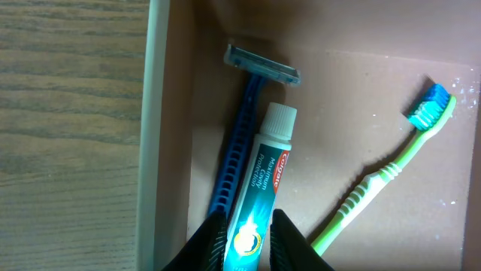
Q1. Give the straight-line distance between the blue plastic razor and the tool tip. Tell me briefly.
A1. Close to 84 mm.

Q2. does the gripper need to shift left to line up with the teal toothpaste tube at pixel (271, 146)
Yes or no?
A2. no

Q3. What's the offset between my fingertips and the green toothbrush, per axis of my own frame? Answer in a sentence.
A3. You'd move 119 mm right, 16 mm up and 73 mm forward.

